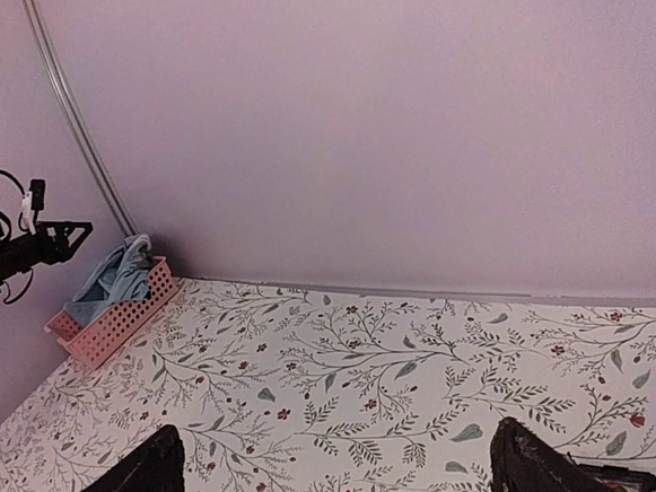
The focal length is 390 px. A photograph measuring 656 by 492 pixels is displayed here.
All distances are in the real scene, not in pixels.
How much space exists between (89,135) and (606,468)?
109.7 centimetres

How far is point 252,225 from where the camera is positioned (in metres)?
0.668

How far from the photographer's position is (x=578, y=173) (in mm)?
357

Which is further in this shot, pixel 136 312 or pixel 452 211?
pixel 136 312

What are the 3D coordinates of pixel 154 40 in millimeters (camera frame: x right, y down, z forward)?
(-294, -347, 541)

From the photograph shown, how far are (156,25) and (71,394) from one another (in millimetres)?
686

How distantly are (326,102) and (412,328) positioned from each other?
1.027 ft

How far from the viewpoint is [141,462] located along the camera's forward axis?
7.1 centimetres

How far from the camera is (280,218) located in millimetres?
623

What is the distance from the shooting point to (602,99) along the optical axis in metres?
0.302

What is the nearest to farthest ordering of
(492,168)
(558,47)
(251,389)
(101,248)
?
(558,47), (492,168), (251,389), (101,248)

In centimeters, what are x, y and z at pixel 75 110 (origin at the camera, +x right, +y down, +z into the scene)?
(-61.6, -33.2, 75.9)

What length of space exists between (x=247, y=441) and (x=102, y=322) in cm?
42.4

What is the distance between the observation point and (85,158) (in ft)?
2.667

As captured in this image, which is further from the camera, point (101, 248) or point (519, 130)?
point (101, 248)

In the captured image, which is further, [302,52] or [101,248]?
[101,248]

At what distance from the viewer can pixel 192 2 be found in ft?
1.536

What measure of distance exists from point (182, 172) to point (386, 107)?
429mm

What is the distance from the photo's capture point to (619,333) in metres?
0.346

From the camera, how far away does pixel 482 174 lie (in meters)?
0.419

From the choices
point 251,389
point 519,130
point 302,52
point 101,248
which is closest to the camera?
point 519,130

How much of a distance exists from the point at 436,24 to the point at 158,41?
1.479 feet

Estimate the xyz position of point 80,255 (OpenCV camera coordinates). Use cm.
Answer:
(-60.7, 2.2, 81.3)
